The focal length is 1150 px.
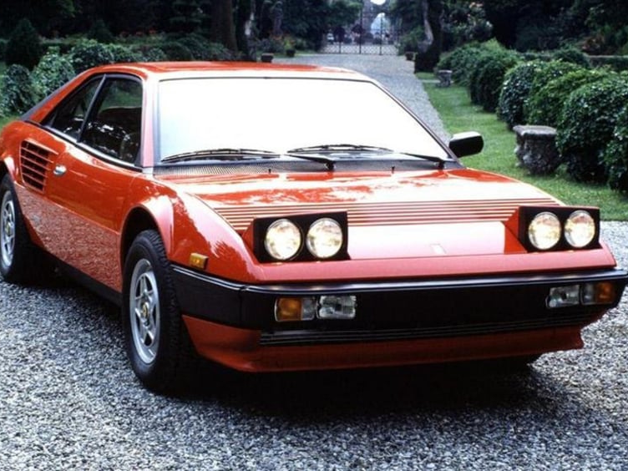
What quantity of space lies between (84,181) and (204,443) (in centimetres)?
187

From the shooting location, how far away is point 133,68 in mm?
5774

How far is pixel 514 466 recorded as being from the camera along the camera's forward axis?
383 cm

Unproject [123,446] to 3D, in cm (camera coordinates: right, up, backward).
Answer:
(-66, -73, -397)

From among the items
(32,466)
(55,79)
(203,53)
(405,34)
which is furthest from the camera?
(405,34)

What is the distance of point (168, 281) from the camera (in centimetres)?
435

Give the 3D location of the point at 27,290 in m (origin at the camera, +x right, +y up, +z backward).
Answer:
(-1.64, -0.31, -6.60)

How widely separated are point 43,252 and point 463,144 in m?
2.41

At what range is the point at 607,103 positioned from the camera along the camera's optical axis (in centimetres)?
1188

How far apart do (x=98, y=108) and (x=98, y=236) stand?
3.07 ft

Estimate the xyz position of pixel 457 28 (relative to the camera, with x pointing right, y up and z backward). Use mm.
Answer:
(6286, 9072, -50492)

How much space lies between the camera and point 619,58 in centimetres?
3438

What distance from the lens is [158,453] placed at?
3.91m

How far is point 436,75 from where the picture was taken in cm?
3742

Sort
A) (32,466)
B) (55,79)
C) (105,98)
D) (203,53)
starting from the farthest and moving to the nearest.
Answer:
(203,53) > (55,79) > (105,98) > (32,466)

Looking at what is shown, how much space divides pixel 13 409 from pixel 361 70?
37.1 metres

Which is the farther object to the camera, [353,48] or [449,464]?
[353,48]

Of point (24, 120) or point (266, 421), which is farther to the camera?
point (24, 120)

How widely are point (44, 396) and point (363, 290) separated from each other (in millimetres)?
1460

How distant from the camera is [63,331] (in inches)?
222

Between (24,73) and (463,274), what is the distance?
59.2ft

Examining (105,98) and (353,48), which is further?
(353,48)

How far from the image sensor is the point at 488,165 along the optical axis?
47.0 ft
